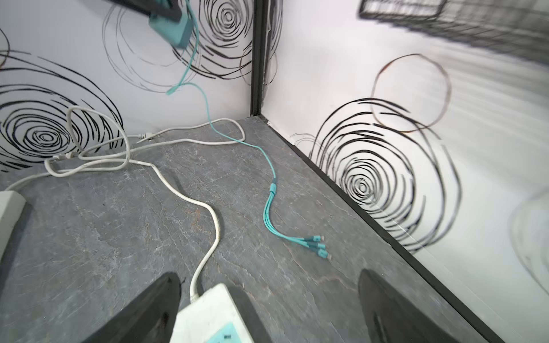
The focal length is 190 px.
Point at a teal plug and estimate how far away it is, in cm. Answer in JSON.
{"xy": [174, 31], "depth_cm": 25.9}
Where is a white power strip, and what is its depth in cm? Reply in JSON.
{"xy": [208, 322], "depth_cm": 22.8}
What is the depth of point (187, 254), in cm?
30.9
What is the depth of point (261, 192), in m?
0.42
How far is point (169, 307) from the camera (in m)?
0.09
